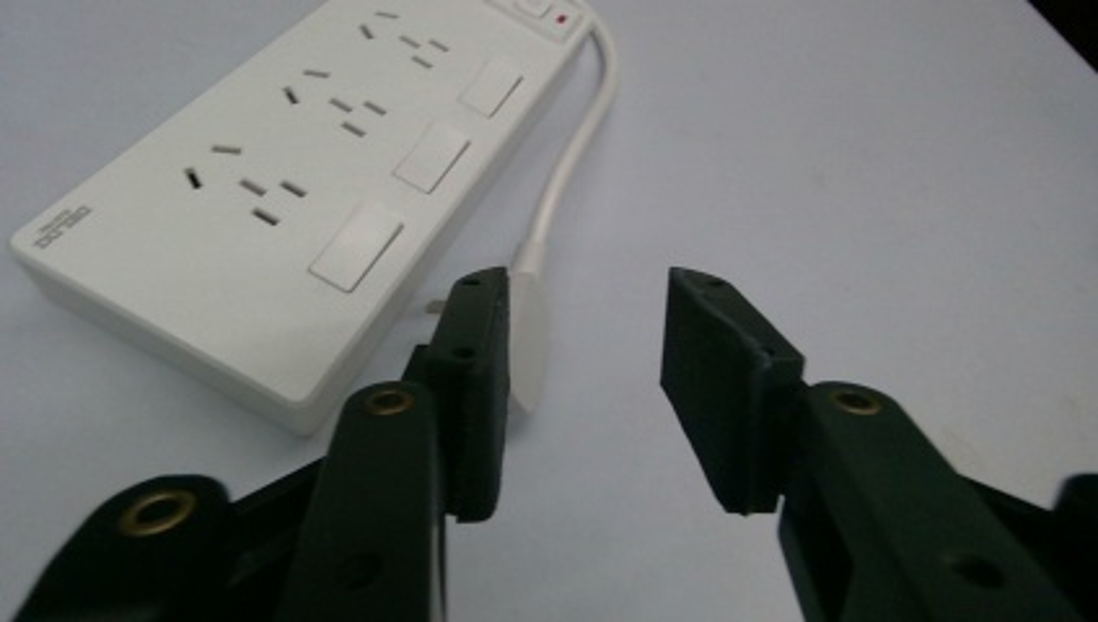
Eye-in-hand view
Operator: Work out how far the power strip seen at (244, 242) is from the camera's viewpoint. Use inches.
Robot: approx. 6 in
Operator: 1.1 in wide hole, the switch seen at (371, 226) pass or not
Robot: yes
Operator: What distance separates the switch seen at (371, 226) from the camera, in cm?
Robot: approx. 17 cm
